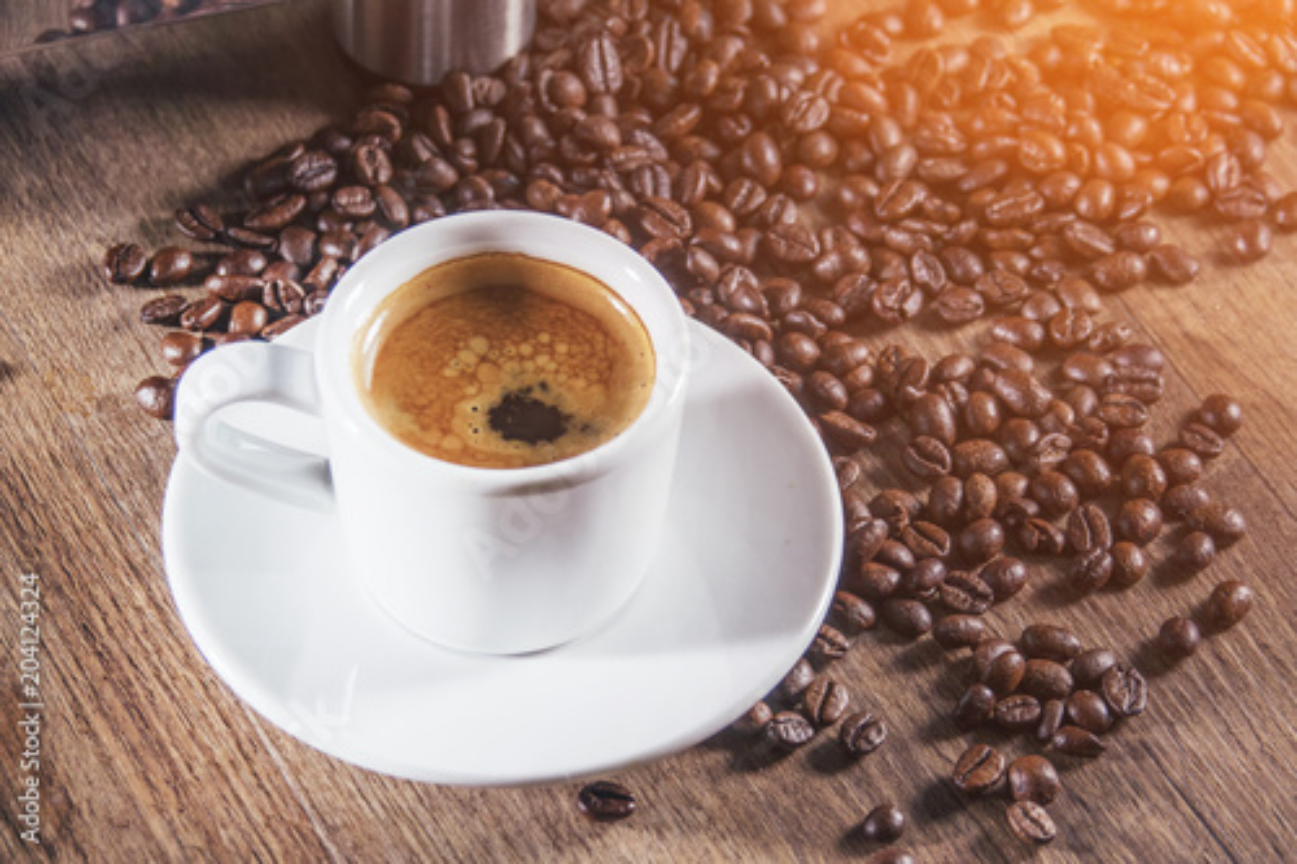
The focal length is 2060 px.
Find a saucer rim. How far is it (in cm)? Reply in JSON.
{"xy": [431, 774], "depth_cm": 35.0}
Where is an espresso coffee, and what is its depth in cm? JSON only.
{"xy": [504, 361], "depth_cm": 35.8}
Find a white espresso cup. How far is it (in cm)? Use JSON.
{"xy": [437, 507], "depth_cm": 33.1}
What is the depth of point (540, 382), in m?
0.356
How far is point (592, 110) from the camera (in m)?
0.499
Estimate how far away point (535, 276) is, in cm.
36.4
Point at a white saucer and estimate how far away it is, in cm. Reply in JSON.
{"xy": [564, 691], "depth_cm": 36.2}
